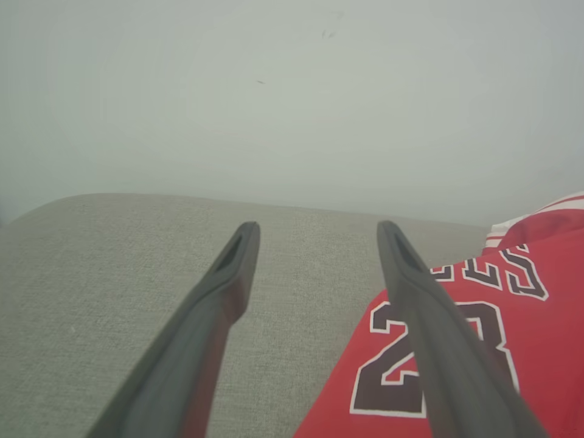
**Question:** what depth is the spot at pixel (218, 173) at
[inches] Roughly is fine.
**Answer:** 24

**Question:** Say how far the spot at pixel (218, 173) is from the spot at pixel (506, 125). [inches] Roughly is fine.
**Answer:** 23

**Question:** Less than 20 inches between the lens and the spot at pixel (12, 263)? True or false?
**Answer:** True.

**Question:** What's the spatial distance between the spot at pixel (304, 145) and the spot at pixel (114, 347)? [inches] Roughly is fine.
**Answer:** 17

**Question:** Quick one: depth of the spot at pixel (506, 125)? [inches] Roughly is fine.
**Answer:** 21

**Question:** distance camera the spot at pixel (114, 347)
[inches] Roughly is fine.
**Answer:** 9

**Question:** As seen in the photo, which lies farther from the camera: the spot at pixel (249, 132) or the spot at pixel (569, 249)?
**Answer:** spot at pixel (249, 132)

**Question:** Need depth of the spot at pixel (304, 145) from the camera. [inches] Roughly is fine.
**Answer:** 23

